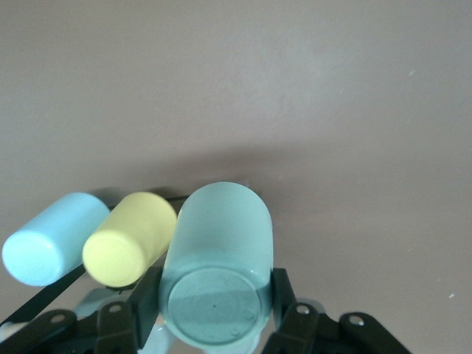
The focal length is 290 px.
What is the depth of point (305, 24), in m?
0.343
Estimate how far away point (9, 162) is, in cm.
39.9
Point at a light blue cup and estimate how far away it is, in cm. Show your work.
Location: (215, 298)
Endpoints: (164, 264), (272, 268)
Size in the image = sqrt((272 - 164)**2 + (268 - 264)**2) = 108 px
True size ~ 5.5 cm
Distance = focal length * true size / size in the image = 290 * 5.5 / 108 = 14.8 cm
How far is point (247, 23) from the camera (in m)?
0.345
